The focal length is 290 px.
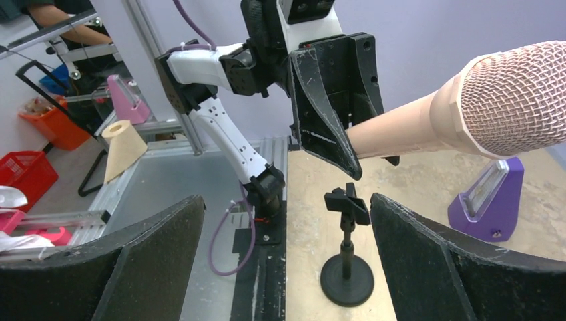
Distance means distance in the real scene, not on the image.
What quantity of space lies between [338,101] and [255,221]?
498 millimetres

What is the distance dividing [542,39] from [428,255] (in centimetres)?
94.0

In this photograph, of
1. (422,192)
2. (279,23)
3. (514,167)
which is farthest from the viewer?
(422,192)

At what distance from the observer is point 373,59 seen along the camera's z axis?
0.889 ft

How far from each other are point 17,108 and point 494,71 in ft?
10.661

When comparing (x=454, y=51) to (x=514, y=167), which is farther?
(x=454, y=51)

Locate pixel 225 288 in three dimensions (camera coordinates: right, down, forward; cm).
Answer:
(-13.7, 26.7, 62.4)

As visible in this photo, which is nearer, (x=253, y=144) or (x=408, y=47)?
(x=408, y=47)

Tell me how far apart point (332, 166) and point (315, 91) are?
0.602 metres

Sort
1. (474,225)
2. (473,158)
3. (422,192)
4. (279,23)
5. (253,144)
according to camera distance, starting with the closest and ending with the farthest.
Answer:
(279,23) < (474,225) < (422,192) < (473,158) < (253,144)

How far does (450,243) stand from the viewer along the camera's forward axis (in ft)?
0.275

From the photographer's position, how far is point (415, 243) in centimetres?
9.8

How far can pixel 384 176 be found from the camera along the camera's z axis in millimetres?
789

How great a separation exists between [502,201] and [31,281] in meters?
0.673

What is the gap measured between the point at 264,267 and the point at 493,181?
0.491 m

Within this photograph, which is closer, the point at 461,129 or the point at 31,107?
the point at 461,129

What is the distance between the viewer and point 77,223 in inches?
31.66

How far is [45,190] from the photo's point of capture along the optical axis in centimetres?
217.0

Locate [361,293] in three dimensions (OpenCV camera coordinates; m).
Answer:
(0.145, 0.255, 0.572)

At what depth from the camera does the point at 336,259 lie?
0.629 m

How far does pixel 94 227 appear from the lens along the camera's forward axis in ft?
2.630

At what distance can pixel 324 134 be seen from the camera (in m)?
0.276

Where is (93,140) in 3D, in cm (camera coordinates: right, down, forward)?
(-174.7, -21.9, 257.5)
